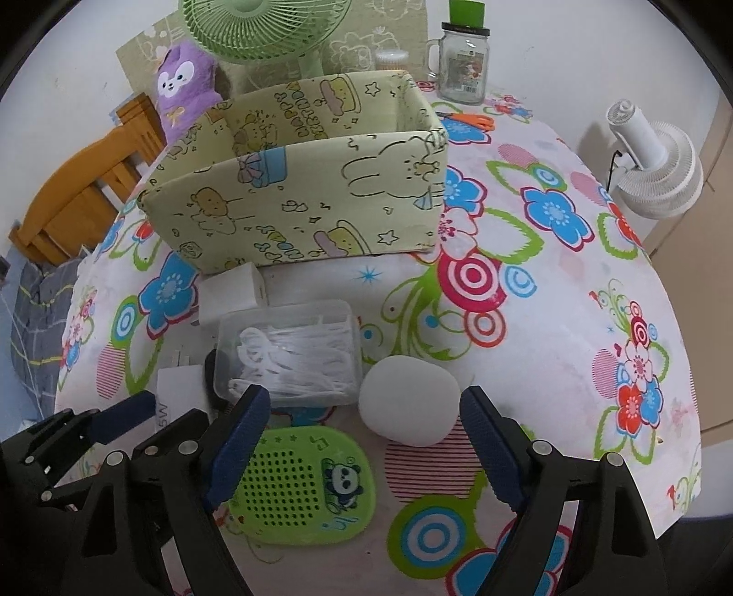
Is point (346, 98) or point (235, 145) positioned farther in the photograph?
point (235, 145)

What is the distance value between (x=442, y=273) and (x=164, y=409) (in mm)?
212

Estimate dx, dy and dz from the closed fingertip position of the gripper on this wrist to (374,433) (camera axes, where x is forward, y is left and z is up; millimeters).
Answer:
(22, -5, -32)

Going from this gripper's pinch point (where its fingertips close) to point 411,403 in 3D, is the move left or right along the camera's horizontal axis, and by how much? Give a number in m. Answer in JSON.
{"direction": "right", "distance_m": 0.023}

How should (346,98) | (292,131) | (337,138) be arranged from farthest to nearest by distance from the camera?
(292,131) → (346,98) → (337,138)

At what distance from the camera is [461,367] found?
163 millimetres

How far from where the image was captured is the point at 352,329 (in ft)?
0.537

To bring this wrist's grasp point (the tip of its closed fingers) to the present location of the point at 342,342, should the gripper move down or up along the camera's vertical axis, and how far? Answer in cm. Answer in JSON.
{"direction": "up", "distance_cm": 2.1}

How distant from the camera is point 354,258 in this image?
8.11 inches

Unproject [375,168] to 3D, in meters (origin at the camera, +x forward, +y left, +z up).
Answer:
(0.132, -0.006, 0.075)

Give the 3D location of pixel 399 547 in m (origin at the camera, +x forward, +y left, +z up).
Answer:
(0.119, -0.020, -0.132)

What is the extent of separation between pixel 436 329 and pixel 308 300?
0.089 metres

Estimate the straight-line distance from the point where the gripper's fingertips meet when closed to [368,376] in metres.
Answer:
0.022

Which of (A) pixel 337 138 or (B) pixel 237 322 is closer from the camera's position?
(A) pixel 337 138

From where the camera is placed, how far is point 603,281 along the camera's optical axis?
177 mm

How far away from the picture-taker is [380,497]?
13.4cm

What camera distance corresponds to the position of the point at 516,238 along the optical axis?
0.665 feet

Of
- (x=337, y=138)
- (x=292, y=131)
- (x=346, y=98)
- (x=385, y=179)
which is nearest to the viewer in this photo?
(x=337, y=138)

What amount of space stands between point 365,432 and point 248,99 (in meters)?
0.300

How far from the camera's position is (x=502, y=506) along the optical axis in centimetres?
12.2

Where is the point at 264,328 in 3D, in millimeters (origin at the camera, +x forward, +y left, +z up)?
(168, 63, -9)

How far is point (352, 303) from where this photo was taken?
0.622 ft

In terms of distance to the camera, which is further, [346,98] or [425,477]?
[346,98]

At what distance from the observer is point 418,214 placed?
16.3 cm

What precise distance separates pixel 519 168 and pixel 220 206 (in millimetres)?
293

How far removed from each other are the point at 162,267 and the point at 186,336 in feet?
0.326

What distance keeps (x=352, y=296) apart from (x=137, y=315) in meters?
0.214
